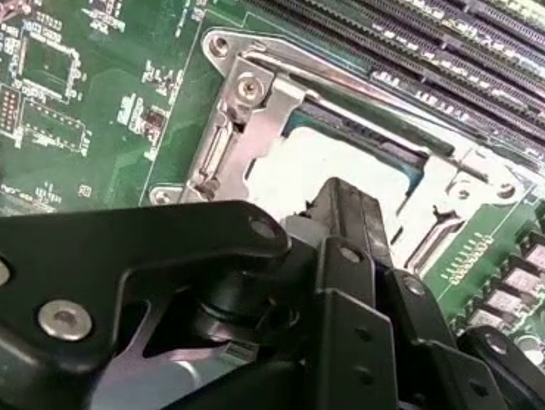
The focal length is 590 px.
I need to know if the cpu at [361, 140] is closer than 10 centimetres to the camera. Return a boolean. False
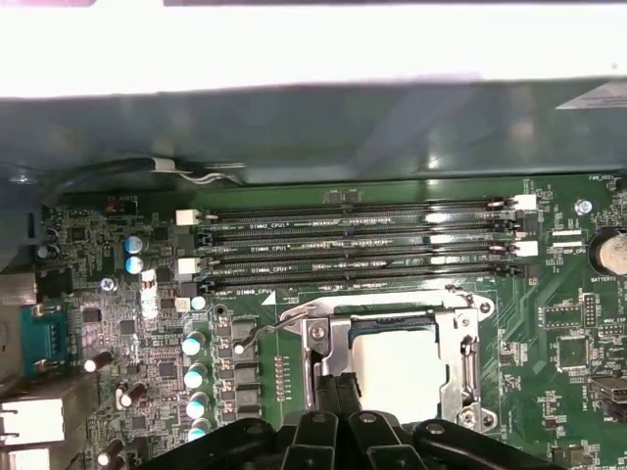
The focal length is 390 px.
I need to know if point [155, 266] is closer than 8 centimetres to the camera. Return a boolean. False
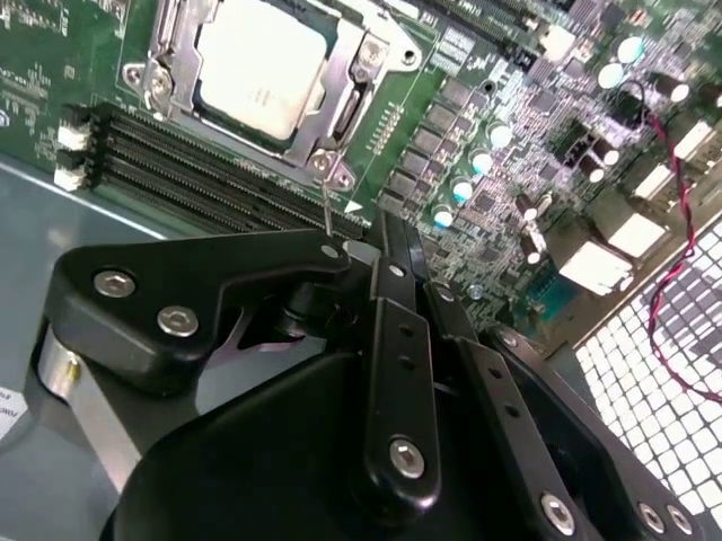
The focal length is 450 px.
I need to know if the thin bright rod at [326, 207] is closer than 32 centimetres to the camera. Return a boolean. True
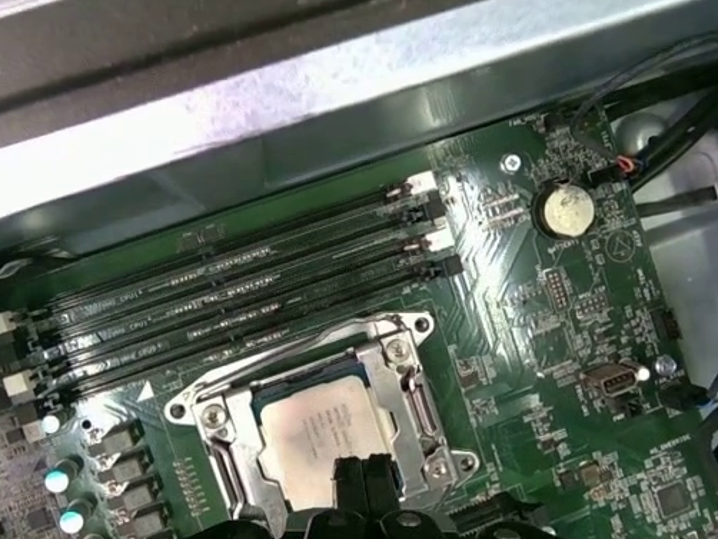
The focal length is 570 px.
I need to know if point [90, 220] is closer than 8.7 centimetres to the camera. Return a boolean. False
